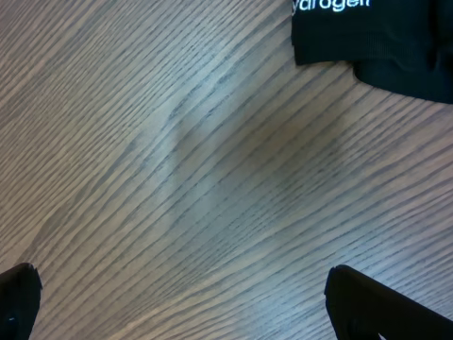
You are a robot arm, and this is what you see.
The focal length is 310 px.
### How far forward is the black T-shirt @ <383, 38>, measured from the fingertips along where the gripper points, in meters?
0.123 meters or so.

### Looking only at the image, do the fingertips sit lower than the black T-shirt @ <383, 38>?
Yes.

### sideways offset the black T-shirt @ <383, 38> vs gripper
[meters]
It's 0.117 meters to the right.

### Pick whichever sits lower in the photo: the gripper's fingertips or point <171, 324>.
In the photo, point <171, 324> appears lower than the gripper's fingertips.

